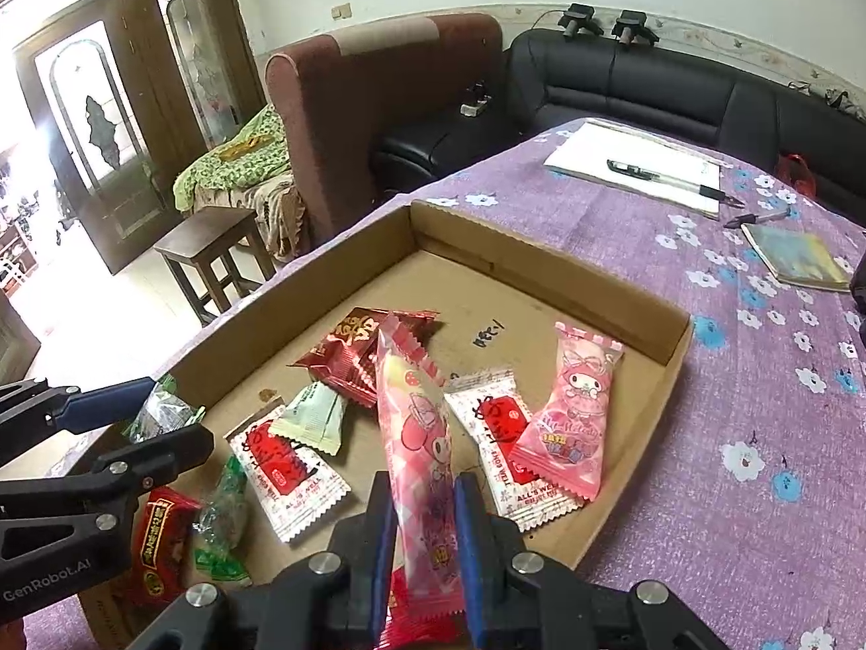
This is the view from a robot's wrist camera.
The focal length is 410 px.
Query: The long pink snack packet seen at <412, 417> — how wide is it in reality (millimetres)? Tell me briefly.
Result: Just about 18 mm.
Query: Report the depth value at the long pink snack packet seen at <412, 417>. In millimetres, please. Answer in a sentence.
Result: Its depth is about 117 mm.
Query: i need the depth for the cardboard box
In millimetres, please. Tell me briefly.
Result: Close to 288 mm.
